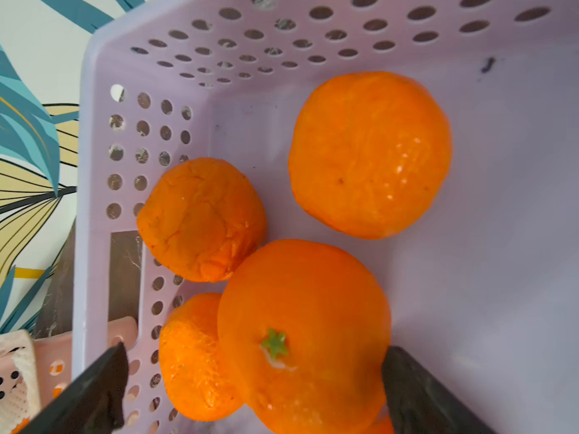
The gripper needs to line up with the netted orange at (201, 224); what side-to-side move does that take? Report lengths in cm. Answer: Maybe 2.4 centimetres to the left.
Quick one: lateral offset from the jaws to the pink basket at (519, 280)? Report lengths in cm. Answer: 10.2 centimetres to the right to line up with the pink basket at (519, 280).
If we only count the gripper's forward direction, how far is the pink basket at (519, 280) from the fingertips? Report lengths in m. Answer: 0.022 metres ahead.
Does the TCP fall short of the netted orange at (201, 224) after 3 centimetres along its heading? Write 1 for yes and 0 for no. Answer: 1
